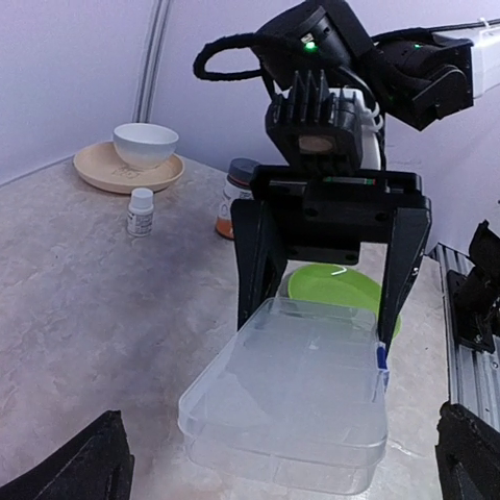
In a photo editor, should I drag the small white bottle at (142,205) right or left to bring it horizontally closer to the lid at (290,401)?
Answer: Right.
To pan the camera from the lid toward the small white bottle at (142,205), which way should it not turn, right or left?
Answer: Right.
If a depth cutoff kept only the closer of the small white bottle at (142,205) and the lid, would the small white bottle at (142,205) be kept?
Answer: No.
